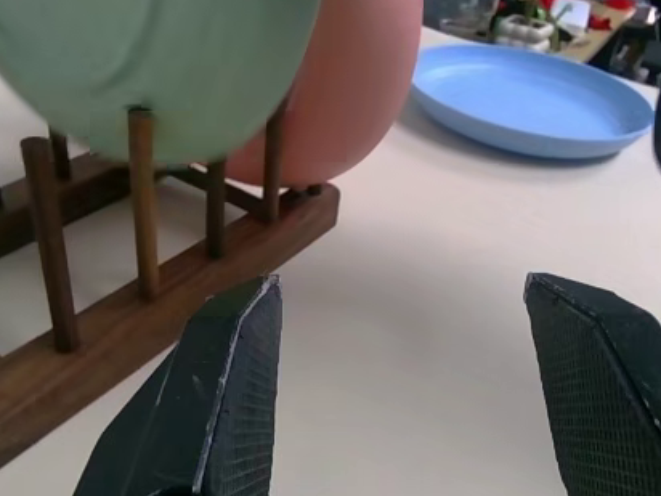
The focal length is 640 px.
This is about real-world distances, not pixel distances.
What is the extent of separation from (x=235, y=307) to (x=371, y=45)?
0.18 m

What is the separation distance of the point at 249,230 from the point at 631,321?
0.23 m

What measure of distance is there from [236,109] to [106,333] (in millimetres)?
93

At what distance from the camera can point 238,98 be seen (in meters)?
0.20

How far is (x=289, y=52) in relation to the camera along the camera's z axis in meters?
0.19

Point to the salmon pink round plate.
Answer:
(356,32)

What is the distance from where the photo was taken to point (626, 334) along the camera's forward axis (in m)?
0.07

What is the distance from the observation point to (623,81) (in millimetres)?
525

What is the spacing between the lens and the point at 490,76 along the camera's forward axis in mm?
558

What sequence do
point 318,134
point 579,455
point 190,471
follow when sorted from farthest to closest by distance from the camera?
1. point 318,134
2. point 579,455
3. point 190,471

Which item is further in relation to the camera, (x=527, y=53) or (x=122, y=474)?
(x=527, y=53)

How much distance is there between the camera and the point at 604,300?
83mm

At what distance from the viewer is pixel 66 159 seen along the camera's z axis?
0.31 m

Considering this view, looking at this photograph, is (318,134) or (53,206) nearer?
(53,206)

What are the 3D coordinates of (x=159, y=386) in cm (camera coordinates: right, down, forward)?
(-1.9, 1.5, 7.1)

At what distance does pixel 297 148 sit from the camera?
0.915 ft

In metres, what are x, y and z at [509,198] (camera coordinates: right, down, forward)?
(0.109, -0.030, 0.384)

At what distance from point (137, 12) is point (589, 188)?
1.029ft
